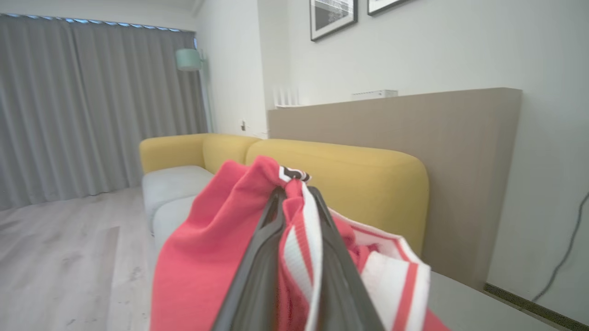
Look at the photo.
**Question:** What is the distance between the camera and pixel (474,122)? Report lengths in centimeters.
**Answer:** It's 73.7 cm away.

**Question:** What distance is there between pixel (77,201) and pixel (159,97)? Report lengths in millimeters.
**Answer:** I'd say 1637 mm.

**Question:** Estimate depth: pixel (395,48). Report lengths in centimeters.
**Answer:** It's about 118.6 cm away.

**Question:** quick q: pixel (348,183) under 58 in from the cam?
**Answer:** yes

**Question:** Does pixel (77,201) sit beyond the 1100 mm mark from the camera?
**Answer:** yes

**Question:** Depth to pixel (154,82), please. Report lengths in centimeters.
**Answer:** Roughly 301.1 cm from the viewpoint.

